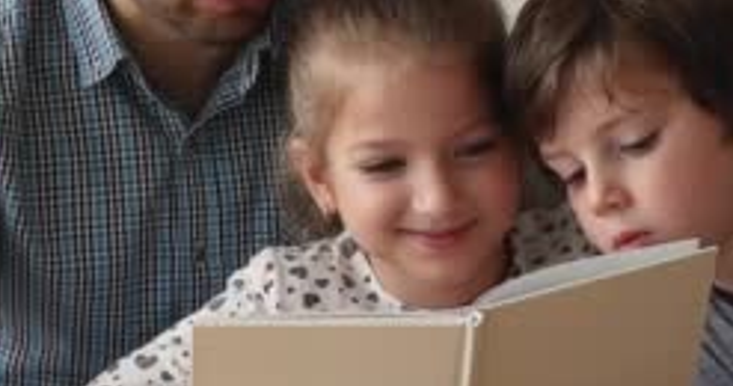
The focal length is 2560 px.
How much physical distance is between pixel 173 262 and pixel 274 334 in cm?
87

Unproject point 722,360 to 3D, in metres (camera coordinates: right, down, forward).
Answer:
(0.27, 0.13, 1.97)

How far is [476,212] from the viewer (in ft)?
6.71

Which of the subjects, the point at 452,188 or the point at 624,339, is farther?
the point at 452,188

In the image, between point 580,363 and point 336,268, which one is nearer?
point 580,363

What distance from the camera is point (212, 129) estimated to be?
7.89 ft

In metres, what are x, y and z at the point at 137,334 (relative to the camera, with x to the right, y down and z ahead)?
(-0.21, 0.13, 2.40)

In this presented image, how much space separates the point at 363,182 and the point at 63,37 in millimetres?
450

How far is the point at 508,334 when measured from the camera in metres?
1.59

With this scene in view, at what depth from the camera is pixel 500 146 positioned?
205 centimetres

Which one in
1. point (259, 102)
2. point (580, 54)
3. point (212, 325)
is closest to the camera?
point (212, 325)

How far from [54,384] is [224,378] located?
0.84 m

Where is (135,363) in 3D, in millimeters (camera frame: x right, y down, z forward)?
(-193, 142, 2146)

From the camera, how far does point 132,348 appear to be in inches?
94.3

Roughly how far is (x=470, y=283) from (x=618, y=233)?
8.0 inches

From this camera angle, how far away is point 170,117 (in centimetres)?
240

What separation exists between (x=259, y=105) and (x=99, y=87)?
0.50 ft

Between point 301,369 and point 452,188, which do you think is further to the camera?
point 452,188

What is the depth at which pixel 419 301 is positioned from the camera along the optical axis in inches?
83.2

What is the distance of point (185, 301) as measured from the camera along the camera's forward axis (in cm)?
241

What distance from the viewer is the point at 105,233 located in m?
2.37

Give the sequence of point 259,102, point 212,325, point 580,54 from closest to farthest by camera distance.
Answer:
point 212,325 → point 580,54 → point 259,102

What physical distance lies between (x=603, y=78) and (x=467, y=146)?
0.59 ft
